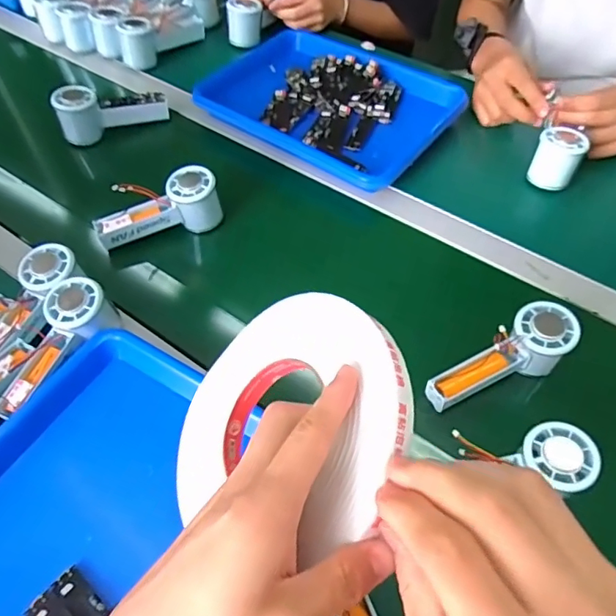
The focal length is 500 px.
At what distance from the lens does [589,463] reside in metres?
0.403

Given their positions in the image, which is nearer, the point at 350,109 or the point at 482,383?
the point at 482,383

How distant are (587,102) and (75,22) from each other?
0.786 m

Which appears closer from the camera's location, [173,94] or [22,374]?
[22,374]

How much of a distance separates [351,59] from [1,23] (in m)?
0.719

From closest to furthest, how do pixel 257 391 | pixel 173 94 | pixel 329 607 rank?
1. pixel 329 607
2. pixel 257 391
3. pixel 173 94

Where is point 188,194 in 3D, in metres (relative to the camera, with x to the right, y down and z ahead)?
(-0.140, -0.131, 0.598)

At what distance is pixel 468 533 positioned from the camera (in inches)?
6.43

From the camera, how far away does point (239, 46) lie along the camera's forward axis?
0.906 metres

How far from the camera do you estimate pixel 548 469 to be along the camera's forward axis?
0.406 m

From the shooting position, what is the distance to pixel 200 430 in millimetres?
316

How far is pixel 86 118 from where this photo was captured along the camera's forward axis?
0.726 m

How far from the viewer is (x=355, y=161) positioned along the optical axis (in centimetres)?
69.0

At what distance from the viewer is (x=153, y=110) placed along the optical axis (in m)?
0.762

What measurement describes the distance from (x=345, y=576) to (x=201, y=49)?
940 millimetres

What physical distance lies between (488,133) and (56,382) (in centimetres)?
67.0

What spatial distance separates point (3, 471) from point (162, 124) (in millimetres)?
548

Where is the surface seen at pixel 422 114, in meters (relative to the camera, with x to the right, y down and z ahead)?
(0.164, -0.277, 0.749)

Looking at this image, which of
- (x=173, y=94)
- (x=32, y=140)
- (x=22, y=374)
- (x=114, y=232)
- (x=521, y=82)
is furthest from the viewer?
(x=32, y=140)

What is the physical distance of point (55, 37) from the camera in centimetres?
89.3

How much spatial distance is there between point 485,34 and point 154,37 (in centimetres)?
52.4

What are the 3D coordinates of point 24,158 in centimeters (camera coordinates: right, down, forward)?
(-70.0, -36.8, 126.4)

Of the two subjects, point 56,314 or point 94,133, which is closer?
point 56,314
